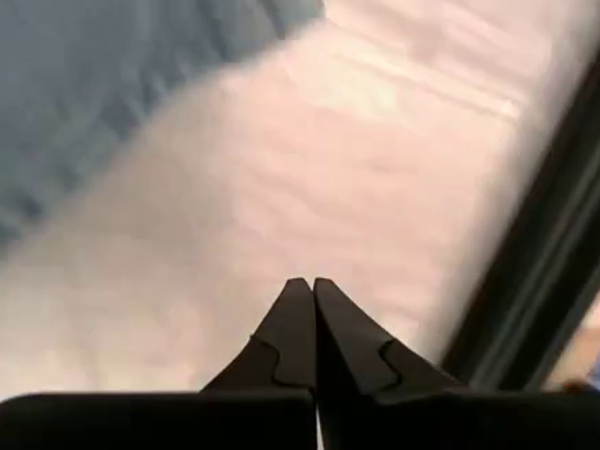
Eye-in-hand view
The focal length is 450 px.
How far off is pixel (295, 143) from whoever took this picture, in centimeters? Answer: Its depth is about 13.5 centimeters.
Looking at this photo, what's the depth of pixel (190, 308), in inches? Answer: That's 5.4 inches.
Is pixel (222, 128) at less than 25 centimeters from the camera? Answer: Yes.
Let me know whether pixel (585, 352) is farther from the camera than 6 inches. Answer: Yes.
